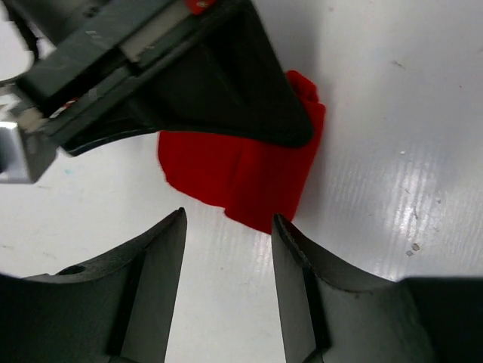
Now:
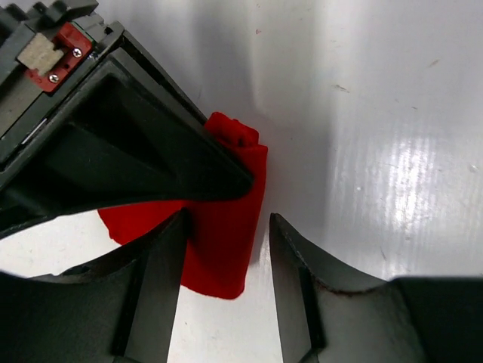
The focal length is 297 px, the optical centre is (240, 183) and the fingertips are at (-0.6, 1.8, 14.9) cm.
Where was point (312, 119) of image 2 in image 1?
[367, 89]
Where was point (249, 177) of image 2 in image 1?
[311, 128]
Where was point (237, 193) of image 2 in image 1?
[298, 142]
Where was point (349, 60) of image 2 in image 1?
[408, 41]
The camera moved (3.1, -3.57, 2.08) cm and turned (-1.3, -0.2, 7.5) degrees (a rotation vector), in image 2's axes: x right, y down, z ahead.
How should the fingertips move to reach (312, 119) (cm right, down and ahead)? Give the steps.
In image 1: (367, 89)
Lens distortion: small
With the camera's turn undone = (367, 89) rotated by (1.3, 0.2, -7.5) degrees = (355, 65)
Shift in y = 65 - 119 = -54 px
Pixels from centre = 65 - 183 = -118 px
Depth = (focal length · move down - pixels from centre · move ahead) / shift = (297 · (-3.57) - (-118) · 2.08) / (-54) = (-1060.29 - (-245.44)) / (-54) = -814.85 / (-54) = 15.1 cm
Right of the camera = (x - centre x) · depth / focal length = (312 - 240) · 15.1 / 297 = 3.7 cm
Down from the camera = (y - centre y) · depth / focal length = (119 - 183) · 15.1 / 297 = -3.3 cm
From the fingertips = (right, down, depth) - fingertips = (3.7, -3.3, 15.1) - (-0.6, 1.8, 14.9) = (4.3, -5.1, 0.2) cm
Between the fingers? no
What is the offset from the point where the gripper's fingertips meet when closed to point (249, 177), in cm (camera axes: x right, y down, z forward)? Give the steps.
In image 1: (311, 128)
Lens distortion: small
With the camera's turn undone = (311, 128) rotated by (1.3, 0.2, -7.5) degrees = (304, 112)
Shift in y = 112 - 177 = -65 px
Pixels from centre = 112 - 183 = -71 px
Depth = (focal length · move down - pixels from centre · move ahead) / shift = (297 · (-3.57) - (-71) · 2.08) / (-65) = (-1060.29 - (-147.68)) / (-65) = -912.61 / (-65) = 14.0 cm
Right of the camera = (x - centre x) · depth / focal length = (249 - 240) · 14.0 / 297 = 0.4 cm
Down from the camera = (y - centre y) · depth / focal length = (177 - 183) · 14.0 / 297 = -0.3 cm
From the fingertips = (right, down, depth) - fingertips = (0.4, -0.3, 14.0) - (-0.6, 1.8, 14.9) = (1.0, -2.1, -0.9) cm
Between the fingers? no
